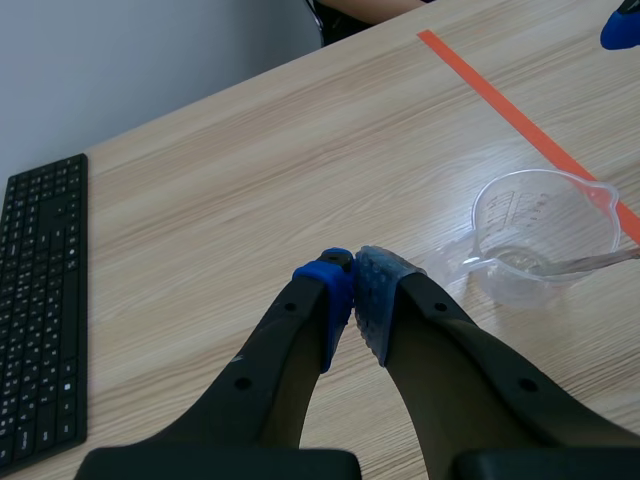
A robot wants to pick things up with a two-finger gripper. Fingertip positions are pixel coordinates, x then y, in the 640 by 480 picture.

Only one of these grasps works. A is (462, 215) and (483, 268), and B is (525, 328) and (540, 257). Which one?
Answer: B

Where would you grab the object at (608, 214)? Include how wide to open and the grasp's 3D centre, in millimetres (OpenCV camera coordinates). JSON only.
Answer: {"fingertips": [[439, 235], [507, 247]], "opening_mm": 50, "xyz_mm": [116, -5, 304]}

